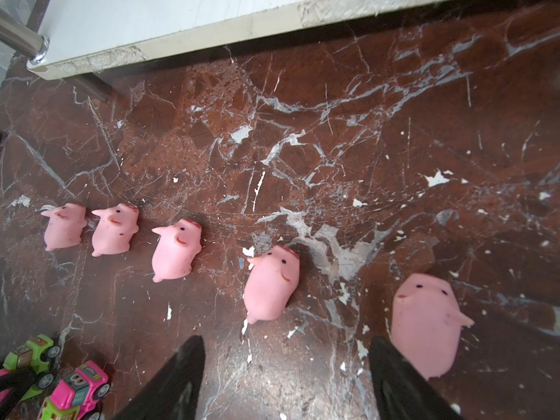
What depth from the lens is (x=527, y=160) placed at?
13.5 cm

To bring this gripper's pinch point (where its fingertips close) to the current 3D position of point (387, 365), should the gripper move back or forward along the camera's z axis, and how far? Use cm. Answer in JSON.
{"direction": "back", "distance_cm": 1.8}

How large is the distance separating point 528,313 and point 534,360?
21mm

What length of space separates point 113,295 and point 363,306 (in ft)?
0.752

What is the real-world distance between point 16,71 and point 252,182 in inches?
21.52

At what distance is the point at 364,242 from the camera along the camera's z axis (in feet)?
0.517

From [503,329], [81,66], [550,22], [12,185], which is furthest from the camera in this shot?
[12,185]

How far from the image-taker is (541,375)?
114 mm

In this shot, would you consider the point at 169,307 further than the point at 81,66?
No

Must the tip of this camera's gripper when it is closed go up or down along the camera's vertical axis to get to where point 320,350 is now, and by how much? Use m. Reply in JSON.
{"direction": "down", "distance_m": 0.035}

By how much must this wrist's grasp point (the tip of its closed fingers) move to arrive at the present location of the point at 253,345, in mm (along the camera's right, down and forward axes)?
(-19, 40, 76)

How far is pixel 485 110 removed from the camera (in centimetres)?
14.8

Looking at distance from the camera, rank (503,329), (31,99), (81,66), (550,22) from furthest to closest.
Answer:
(31,99) > (81,66) > (550,22) > (503,329)

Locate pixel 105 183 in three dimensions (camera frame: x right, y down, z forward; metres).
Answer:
(-0.198, -0.028, 0.272)

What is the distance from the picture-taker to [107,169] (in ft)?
0.906

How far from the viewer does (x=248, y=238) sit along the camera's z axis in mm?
190

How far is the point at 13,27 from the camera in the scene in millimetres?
231

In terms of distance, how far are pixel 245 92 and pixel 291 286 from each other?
0.172m

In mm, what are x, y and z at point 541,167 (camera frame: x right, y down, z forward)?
(148, -23, 132)

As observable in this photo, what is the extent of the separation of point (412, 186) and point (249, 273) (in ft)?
0.426

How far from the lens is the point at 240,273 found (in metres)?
0.187

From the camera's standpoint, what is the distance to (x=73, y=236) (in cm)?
25.6

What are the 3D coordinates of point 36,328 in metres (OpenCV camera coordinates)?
(-0.266, 0.122, 0.262)

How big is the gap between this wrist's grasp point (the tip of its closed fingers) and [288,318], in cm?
7.4

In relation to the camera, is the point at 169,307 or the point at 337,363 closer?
the point at 337,363

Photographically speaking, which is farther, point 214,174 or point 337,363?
point 214,174
